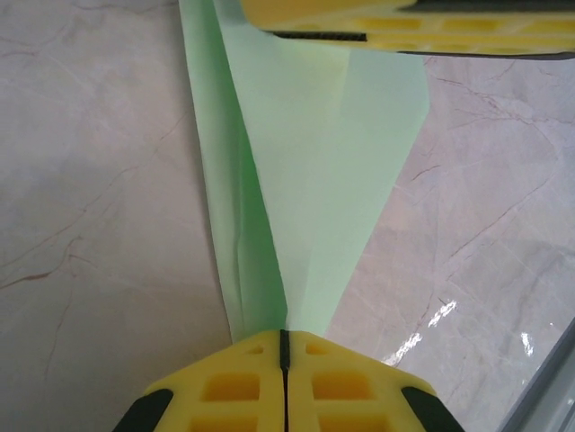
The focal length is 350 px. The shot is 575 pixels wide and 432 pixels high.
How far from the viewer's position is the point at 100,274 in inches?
2.96

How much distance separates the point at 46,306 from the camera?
0.07 m

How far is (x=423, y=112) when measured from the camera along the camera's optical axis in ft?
0.44

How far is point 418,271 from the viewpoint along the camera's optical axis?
13.3 cm

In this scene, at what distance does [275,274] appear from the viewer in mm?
98

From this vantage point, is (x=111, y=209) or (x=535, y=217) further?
(x=535, y=217)

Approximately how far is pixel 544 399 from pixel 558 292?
0.06 metres

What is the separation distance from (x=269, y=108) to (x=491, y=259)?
13.1 centimetres

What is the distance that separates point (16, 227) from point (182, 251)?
0.108 feet

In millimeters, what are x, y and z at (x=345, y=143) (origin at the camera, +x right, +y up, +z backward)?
(20, 23, -112)

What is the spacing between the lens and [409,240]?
0.13 metres

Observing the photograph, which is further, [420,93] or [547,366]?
[547,366]

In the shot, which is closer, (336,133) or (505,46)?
(505,46)

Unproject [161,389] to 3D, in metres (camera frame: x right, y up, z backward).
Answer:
(-0.022, -0.031, -0.063)

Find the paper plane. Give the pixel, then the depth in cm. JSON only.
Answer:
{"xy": [314, 180], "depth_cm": 10.5}

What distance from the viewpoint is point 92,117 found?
0.242ft

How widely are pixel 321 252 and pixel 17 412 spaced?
7.9cm

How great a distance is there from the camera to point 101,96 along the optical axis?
0.244 feet
